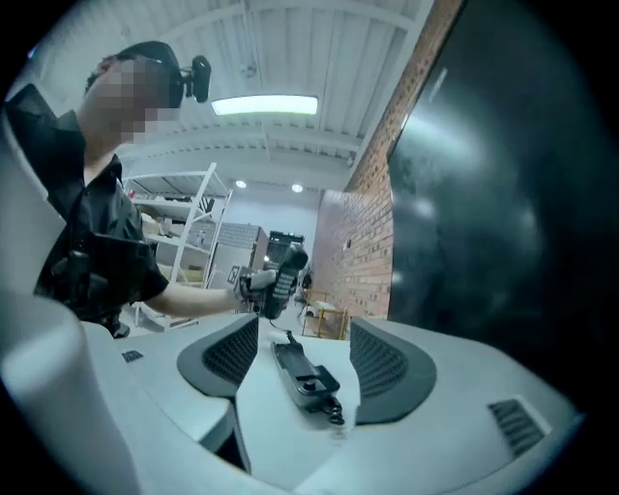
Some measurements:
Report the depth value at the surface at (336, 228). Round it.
Approximately 2.52 m
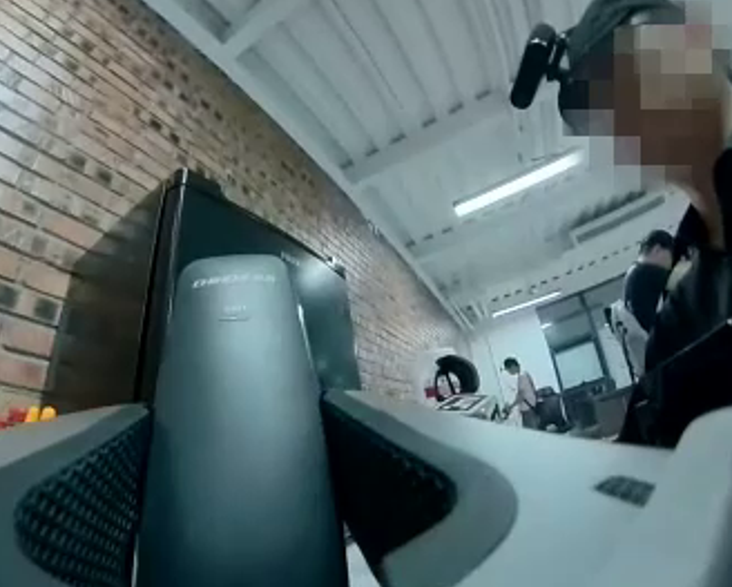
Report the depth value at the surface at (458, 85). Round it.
Approximately 2.30 m
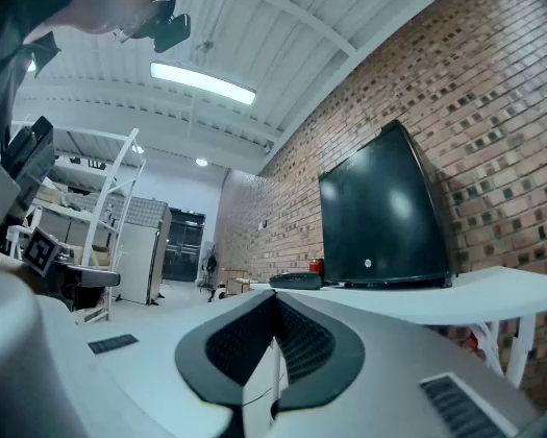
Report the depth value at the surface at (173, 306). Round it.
Approximately 2.35 m
